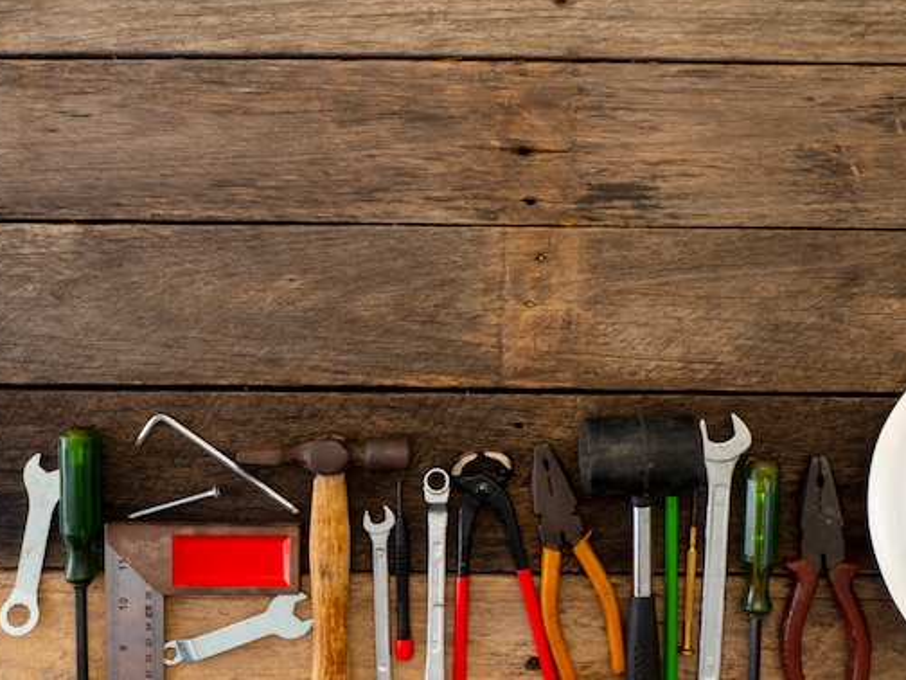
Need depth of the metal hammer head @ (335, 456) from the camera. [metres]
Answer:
That's 1.007 metres.
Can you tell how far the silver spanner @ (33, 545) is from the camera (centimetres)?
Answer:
Roughly 103.1 centimetres.
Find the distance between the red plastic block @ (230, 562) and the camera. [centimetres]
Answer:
Maybe 103.1 centimetres.
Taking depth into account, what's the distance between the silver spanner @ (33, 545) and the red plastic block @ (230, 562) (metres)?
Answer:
Just about 0.130 metres.
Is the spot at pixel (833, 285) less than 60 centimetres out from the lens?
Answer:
nope
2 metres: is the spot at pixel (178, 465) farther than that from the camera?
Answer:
nope
